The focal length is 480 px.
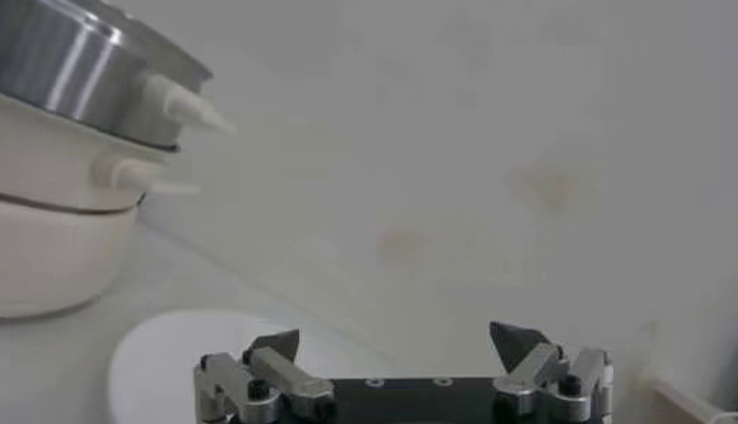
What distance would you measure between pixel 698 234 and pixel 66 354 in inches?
28.85

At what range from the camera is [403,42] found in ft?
2.08

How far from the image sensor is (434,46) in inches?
24.84

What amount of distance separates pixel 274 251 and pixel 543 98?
42.0 cm

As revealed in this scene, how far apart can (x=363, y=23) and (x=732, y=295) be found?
62.9 cm

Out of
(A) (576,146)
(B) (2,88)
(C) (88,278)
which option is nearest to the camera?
(B) (2,88)

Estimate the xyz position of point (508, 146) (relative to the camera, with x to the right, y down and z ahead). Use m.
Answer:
(0.187, -0.087, 0.637)

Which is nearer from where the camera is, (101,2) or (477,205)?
(101,2)

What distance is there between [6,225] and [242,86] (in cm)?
40.7

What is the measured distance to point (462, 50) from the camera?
0.63 metres

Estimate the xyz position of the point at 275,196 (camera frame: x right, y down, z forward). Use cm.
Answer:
(-12.8, -2.0, 65.8)

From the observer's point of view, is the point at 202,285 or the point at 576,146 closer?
the point at 202,285

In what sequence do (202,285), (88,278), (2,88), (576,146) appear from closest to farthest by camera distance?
(2,88)
(88,278)
(202,285)
(576,146)

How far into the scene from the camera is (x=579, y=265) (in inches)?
25.44

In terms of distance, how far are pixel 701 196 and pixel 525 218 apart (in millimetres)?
241

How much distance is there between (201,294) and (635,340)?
1.905 feet

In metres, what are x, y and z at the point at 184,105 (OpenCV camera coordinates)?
(-0.127, -0.073, 0.329)

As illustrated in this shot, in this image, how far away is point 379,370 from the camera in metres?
0.60

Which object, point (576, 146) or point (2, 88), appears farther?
point (576, 146)

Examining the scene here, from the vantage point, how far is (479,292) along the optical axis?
2.152 feet

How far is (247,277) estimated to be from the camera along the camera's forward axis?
66.6cm

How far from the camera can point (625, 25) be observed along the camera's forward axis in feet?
2.02

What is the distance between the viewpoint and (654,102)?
0.62 metres
